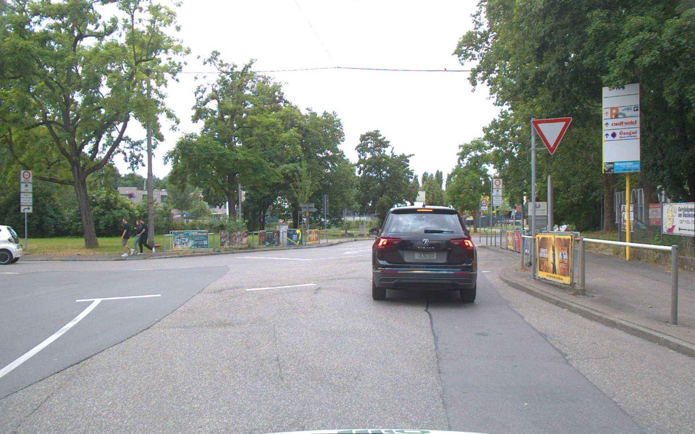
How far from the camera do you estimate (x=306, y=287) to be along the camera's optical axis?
11.9 meters

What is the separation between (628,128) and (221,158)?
2392cm

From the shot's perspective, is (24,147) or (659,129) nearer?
(659,129)

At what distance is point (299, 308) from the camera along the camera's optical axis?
9166 millimetres

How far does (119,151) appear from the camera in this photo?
34.6 metres

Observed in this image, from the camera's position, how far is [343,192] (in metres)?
57.0

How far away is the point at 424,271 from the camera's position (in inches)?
367

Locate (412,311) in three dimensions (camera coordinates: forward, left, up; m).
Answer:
(9.00, -0.92, -1.44)

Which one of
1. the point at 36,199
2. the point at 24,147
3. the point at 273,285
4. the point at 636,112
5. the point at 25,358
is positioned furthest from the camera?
the point at 24,147

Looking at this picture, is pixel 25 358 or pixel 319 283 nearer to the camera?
pixel 25 358

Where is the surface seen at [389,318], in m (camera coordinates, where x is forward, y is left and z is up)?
(8.30, -0.51, -1.42)

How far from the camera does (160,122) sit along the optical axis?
28822mm

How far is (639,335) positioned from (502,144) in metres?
29.9

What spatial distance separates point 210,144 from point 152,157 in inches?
194

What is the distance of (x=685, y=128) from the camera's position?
19.1m

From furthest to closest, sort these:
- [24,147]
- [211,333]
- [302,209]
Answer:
[302,209] → [24,147] → [211,333]

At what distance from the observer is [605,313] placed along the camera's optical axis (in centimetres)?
842

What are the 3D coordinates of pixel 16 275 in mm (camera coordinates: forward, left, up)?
(16504, 9509, -1671)

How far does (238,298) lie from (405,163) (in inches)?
2332

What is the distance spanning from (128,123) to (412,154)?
43806 mm

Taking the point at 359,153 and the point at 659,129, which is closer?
the point at 659,129

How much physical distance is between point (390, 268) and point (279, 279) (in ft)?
15.4

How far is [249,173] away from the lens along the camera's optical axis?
36353 mm
